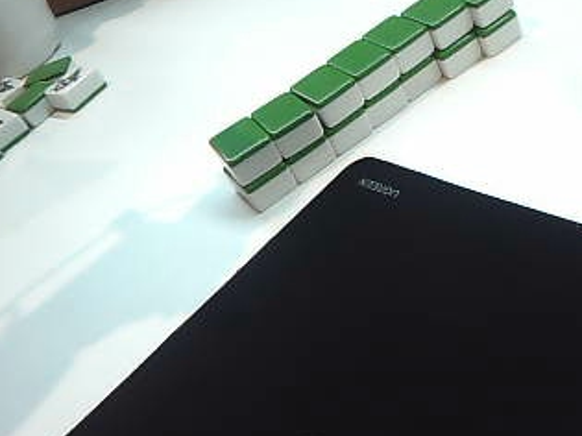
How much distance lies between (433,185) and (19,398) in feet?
0.899

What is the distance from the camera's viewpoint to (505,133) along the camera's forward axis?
0.516m

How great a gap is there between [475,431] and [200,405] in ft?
0.501

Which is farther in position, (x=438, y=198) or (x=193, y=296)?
(x=193, y=296)

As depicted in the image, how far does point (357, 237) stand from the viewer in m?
0.497

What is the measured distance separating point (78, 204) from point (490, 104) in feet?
1.082

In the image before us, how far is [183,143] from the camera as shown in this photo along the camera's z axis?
26.87 inches

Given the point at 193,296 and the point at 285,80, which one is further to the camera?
the point at 285,80

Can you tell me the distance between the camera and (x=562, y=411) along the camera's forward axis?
0.353 meters

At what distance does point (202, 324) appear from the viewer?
0.501 metres

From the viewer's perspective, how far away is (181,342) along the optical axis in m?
0.496

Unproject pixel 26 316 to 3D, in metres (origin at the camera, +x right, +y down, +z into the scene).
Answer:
(-0.172, 0.064, 0.592)

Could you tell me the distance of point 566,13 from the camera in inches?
23.10

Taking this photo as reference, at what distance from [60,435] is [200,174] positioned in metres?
0.217

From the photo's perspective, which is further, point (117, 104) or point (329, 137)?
point (117, 104)

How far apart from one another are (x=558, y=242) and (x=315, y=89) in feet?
0.697

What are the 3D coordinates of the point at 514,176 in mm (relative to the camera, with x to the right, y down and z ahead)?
(131, -24, 482)

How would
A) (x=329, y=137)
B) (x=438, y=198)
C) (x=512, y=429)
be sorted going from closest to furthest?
1. (x=512, y=429)
2. (x=438, y=198)
3. (x=329, y=137)

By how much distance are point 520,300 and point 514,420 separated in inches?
2.68

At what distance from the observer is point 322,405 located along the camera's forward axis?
1.363 ft

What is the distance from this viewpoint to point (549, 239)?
42.8cm

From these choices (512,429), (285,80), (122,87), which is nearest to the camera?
(512,429)

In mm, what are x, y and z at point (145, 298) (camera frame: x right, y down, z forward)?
(-90, 50, 551)
